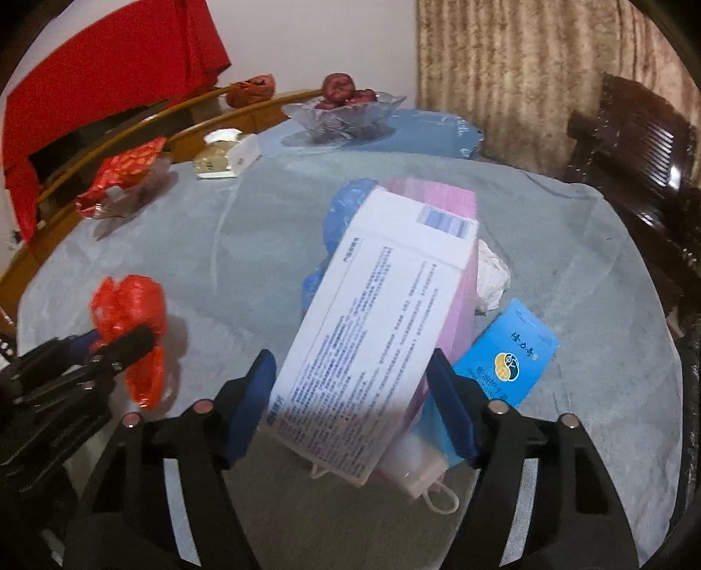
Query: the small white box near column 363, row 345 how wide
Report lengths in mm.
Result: Somewhere near 55 mm.
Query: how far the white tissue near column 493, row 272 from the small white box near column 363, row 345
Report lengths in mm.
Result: Best guess: 120 mm.
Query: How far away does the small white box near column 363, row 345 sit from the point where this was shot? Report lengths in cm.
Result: 10.8 cm from the camera.
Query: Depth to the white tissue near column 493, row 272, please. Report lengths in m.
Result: 0.171 m.
